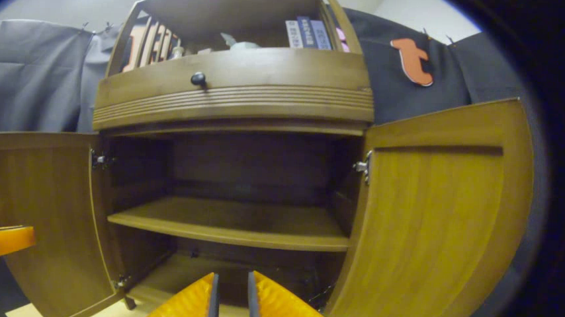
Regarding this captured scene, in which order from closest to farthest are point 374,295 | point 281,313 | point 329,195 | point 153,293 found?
1. point 281,313
2. point 374,295
3. point 153,293
4. point 329,195

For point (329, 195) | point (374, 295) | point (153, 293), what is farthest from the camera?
point (329, 195)

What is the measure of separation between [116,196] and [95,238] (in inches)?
4.90

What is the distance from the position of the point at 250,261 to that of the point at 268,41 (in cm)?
84.7

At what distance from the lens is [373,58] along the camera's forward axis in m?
0.708

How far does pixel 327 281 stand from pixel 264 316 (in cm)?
41.9

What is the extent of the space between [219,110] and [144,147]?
33.4 cm

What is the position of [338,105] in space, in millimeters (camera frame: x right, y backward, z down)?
(84, -296, -88)

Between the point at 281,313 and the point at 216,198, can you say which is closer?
the point at 281,313

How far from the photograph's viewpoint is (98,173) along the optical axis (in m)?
0.317

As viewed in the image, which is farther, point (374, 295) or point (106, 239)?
point (106, 239)

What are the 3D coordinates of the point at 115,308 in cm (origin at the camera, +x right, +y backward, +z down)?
(-42.5, -29.2, 45.3)

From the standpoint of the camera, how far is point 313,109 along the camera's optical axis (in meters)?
0.296

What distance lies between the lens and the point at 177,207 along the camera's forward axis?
0.471m

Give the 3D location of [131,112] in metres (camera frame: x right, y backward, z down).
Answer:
(-0.261, -0.303, -0.106)

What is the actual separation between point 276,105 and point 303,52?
0.120m

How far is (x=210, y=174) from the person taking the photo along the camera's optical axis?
0.613m

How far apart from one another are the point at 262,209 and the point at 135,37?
97.7 cm

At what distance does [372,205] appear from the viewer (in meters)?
0.270

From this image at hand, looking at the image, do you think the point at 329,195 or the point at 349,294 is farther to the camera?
the point at 329,195

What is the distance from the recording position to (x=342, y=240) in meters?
0.346

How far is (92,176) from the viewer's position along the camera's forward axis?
0.988 feet

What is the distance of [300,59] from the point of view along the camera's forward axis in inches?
12.01
